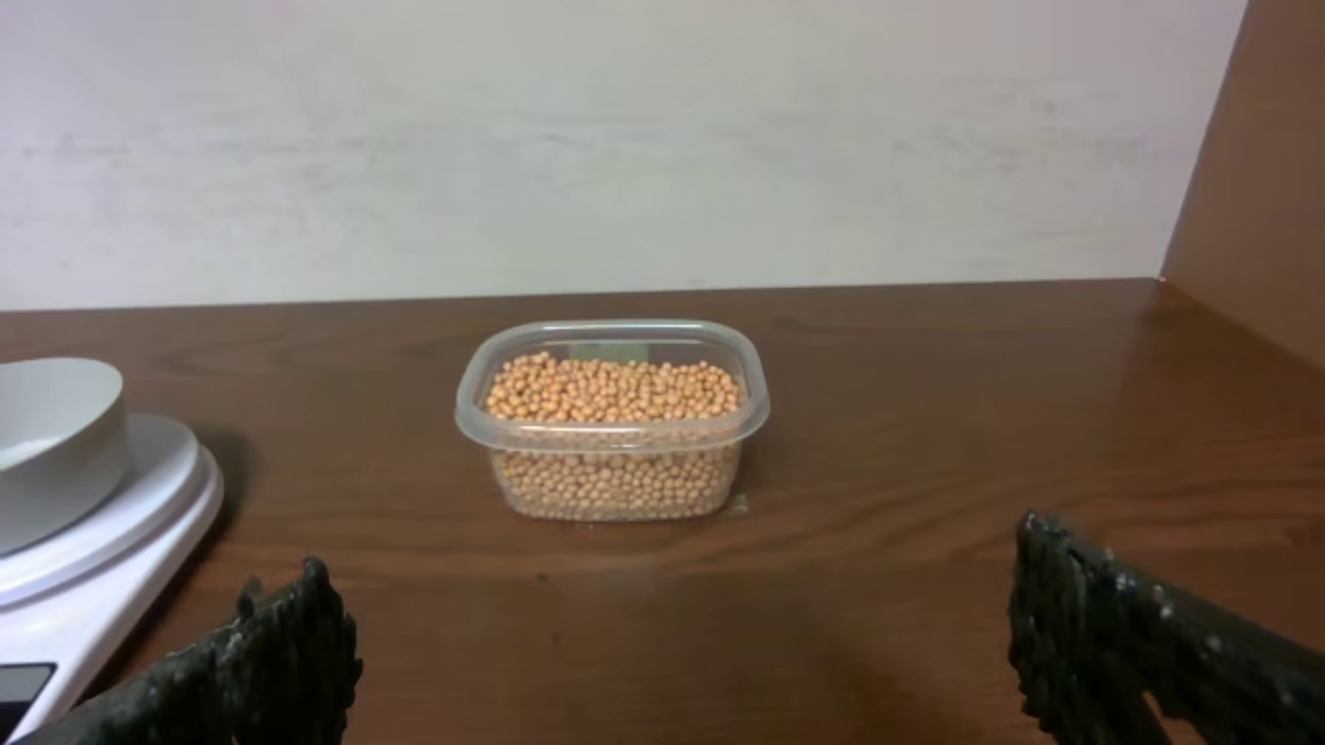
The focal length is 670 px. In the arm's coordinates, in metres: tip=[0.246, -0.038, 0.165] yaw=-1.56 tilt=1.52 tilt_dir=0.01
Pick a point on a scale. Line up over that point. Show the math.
Scale: pixel (85, 580)
Going straight down, the gripper lands: below the picture
Offset right in the picture ≈ -0.254 m
Offset up in the picture ≈ 0.152 m
Picture right, in the arm's axes = (cos(yaw), sin(yaw)) = (cos(-1.56), sin(-1.56)) = (0.011, -1.000)
Picture up, in the arm's axes = (-sin(yaw), cos(yaw)) = (1.000, 0.011)
Move = offset right * picture right + offset up * picture up = -0.254 * (0.011, -1.000) + 0.152 * (1.000, 0.011) = (0.149, 0.256) m
New position = tip + move = (0.246, -0.038) + (0.149, 0.256) = (0.395, 0.218) m
Length of the move = sqrt(0.149^2 + 0.256^2) = 0.296 m
Lined up to begin with (within 0.02 m)? 0.296 >= 0.02, so no
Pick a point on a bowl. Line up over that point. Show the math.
Bowl: pixel (63, 392)
Going straight down, the gripper lands: below the picture
Offset right in the picture ≈ -0.318 m
Offset up in the picture ≈ 0.240 m
Picture right, in the arm's axes = (cos(yaw), sin(yaw)) = (cos(-1.56), sin(-1.56)) = (0.011, -1.000)
Picture up, in the arm's axes = (-sin(yaw), cos(yaw)) = (1.000, 0.011)
Move = offset right * picture right + offset up * picture up = -0.318 * (0.011, -1.000) + 0.240 * (1.000, 0.011) = (0.237, 0.321) m
New position = tip + move = (0.246, -0.038) + (0.237, 0.321) = (0.483, 0.283) m
Length of the move = sqrt(0.237^2 + 0.321^2) = 0.399 m
Lined up to begin with (within 0.02 m)? 0.399 >= 0.02, so no
